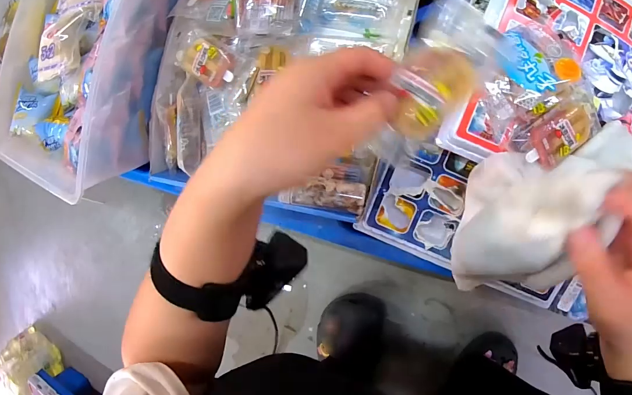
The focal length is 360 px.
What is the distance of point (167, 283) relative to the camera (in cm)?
21.9

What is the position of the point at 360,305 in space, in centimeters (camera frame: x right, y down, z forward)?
(6.1, 15.3, 49.2)

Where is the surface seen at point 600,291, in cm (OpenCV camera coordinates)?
(14.8, 4.6, 14.0)

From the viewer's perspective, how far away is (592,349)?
0.199 m

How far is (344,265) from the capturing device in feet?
1.782

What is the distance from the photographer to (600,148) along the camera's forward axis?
0.253 metres

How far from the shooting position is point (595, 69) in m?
0.251

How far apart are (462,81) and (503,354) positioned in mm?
442

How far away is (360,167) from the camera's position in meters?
0.345

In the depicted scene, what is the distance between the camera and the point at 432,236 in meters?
0.357

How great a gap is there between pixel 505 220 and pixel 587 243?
61 mm

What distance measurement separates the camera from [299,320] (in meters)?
0.591

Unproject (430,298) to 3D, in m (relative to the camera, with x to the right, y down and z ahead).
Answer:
(0.176, 0.157, 0.519)

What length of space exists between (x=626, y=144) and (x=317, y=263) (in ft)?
1.516

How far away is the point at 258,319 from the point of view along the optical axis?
642 millimetres
